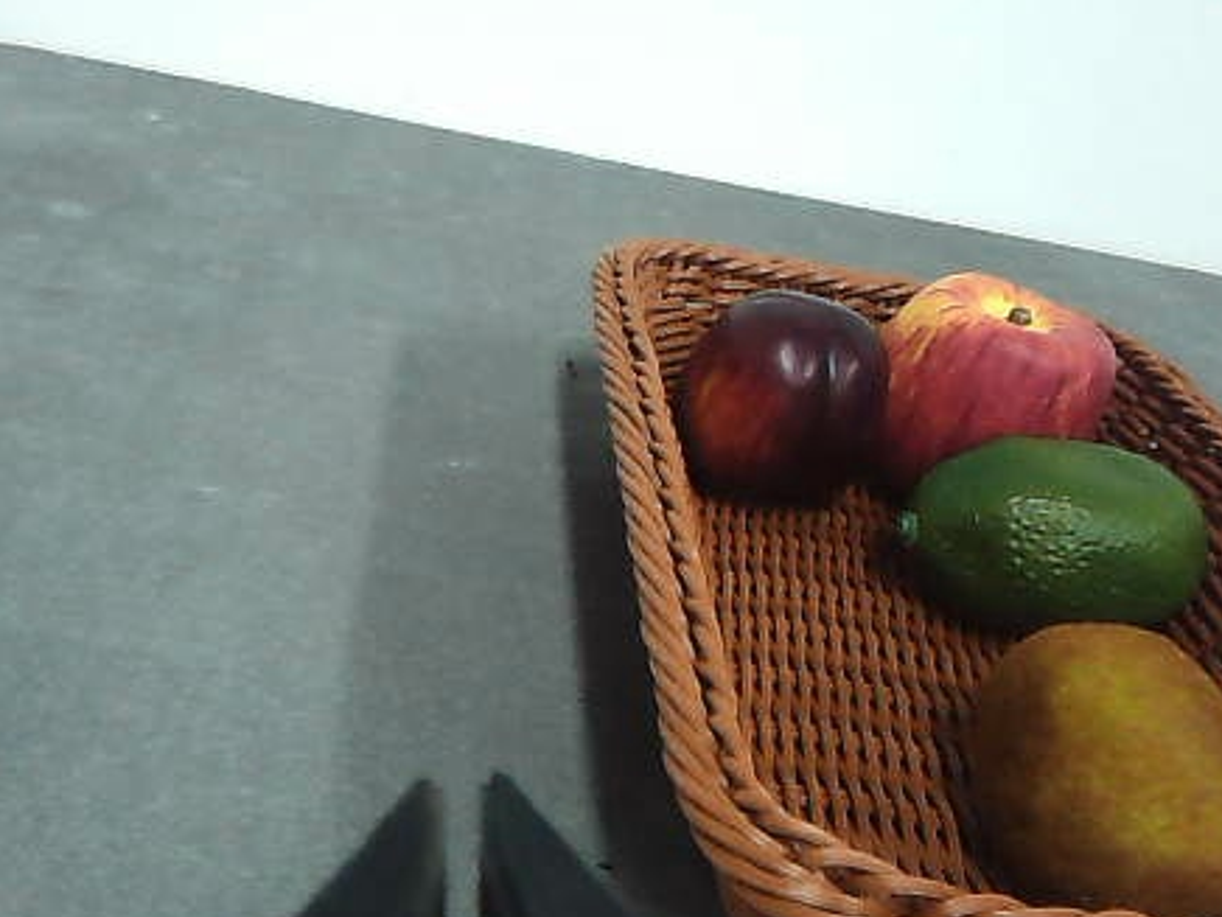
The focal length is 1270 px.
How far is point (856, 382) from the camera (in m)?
0.37
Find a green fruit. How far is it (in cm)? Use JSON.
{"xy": [1052, 531], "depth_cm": 33.3}
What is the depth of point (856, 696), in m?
0.32
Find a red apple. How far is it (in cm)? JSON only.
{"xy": [993, 377], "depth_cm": 37.1}
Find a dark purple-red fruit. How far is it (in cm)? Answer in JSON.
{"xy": [786, 388], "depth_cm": 36.6}
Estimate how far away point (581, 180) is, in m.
0.67
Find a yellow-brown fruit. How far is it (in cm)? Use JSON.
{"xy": [1130, 775], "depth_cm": 25.2}
